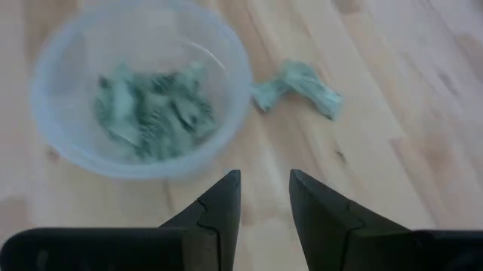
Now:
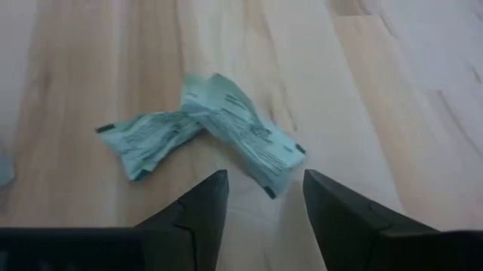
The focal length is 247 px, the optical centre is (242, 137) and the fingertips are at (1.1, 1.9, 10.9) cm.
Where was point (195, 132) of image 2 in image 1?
[287, 90]
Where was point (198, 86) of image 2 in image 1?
[288, 67]
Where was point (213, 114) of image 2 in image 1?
[300, 81]
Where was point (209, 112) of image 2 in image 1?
[297, 81]
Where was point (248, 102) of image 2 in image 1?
[313, 74]
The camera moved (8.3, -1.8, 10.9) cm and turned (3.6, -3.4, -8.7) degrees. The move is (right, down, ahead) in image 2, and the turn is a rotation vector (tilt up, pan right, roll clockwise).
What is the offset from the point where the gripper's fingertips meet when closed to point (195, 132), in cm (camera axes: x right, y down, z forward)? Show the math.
Same point in image 1: (287, 90)
Lens distortion: small
With the camera's turn undone = (287, 90) rotated by (-3.6, 3.4, 8.7) degrees = (307, 114)
Shift in x = 307 - 195 = 112 px
Pixels from centre = 307 - 242 = 65 px
Depth = (focal length · move right - pixels from centre · move ahead) / shift = (247 · 8.3 - 65 · 10.9) / 112 = (2050.1 - 708.5) / 112 = 1341.6 / 112 = 12.0 cm
Right of the camera = (x - centre x) · depth / focal length = (195 - 242) · 12.0 / 247 = -2.3 cm
Down from the camera = (y - centre y) · depth / focal length = (132 - 137) · 12.0 / 247 = -0.2 cm
Offset = (right, down, depth) - fingertips = (-2.3, -0.2, 12.0) - (1.1, 1.9, 10.9) = (-3.4, -2.1, 1.1) cm
Between the fingers? no
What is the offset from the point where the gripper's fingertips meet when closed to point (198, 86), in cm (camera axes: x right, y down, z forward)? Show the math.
Same point in image 1: (288, 67)
Lens distortion: small
With the camera's turn undone = (288, 67) rotated by (-3.6, 3.4, 8.7) degrees = (311, 91)
Shift in x = 311 - 198 = 113 px
Pixels from centre = 311 - 242 = 69 px
Depth = (focal length · move right - pixels from centre · move ahead) / shift = (247 · 8.3 - 69 · 10.9) / 113 = (2050.1 - 752.1) / 113 = 1298 / 113 = 11.5 cm
Right of the camera = (x - centre x) · depth / focal length = (198 - 242) · 11.5 / 247 = -2.0 cm
Down from the camera = (y - centre y) · depth / focal length = (86 - 137) · 11.5 / 247 = -2.4 cm
Offset = (right, down, depth) - fingertips = (-2.0, -2.4, 11.5) - (1.1, 1.9, 10.9) = (-3.1, -4.3, 0.6) cm
Between the fingers? no
